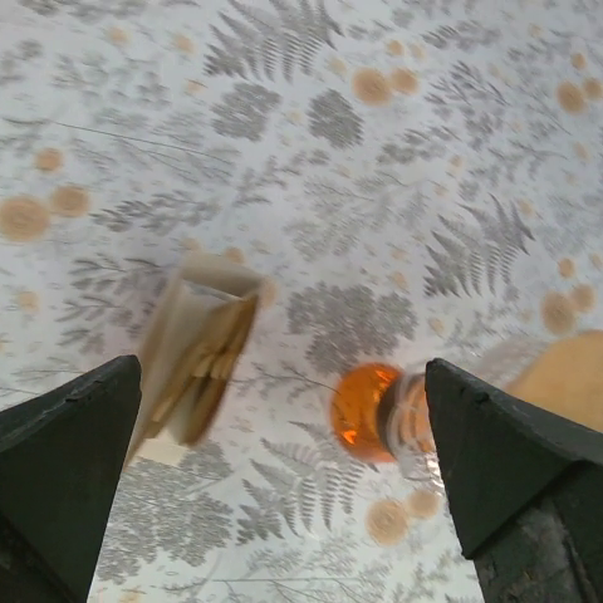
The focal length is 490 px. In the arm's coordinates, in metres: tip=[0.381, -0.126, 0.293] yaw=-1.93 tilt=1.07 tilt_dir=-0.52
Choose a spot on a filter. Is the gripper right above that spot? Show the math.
Filter: pixel (586, 383)
Spot straight below the gripper: (203, 382)
Gap right in the image: about 0.175 m
Gap up in the image: about 0.000 m
Image right, in the arm's axes = (cos(yaw), sin(yaw)) = (cos(-1.93), sin(-1.93)) = (-0.352, -0.936)
Image up, in the arm's axes = (-sin(yaw), cos(yaw)) = (0.936, -0.352)
Move = gap right * image right + gap up * image up = 0.175 * (-0.352, -0.936) + 0.000 * (0.936, -0.352) = (-0.062, -0.164) m
New position = tip + move = (0.381, -0.126) + (-0.062, -0.164) = (0.319, -0.290) m
Length of the move = sqrt((-0.062)^2 + (-0.164)^2) = 0.175 m
Lined up (within 0.02 m)? 0.175 >= 0.02, so no
